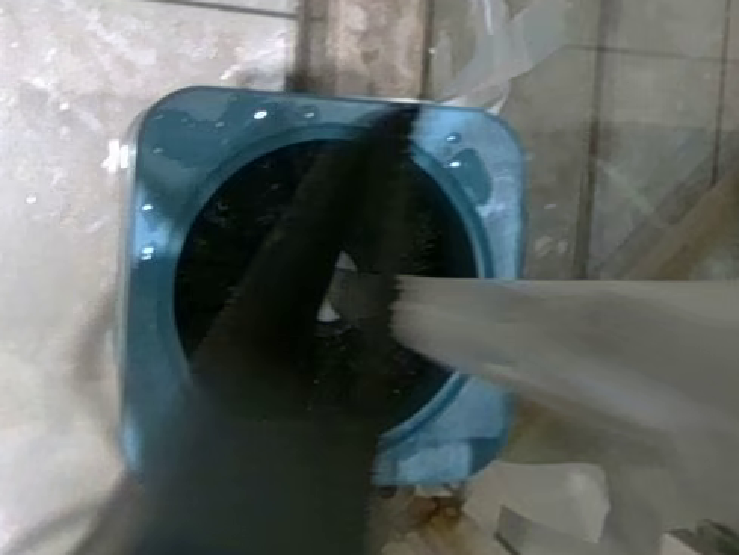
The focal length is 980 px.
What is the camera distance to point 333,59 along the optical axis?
0.367m

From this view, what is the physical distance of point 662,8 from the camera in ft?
1.385

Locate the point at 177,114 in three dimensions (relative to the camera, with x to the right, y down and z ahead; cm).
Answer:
(-4.4, -3.8, 22.9)

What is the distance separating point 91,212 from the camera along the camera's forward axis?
39.8 centimetres

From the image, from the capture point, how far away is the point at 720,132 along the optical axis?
43.8 centimetres

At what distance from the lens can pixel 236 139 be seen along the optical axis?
9.18 inches

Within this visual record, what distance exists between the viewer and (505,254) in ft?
0.814

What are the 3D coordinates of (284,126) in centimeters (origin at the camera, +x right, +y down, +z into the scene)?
(-2.0, -3.7, 23.6)

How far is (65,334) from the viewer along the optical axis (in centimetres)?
40.2

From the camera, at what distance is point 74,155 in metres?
0.394

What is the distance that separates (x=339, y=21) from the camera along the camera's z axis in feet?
1.195
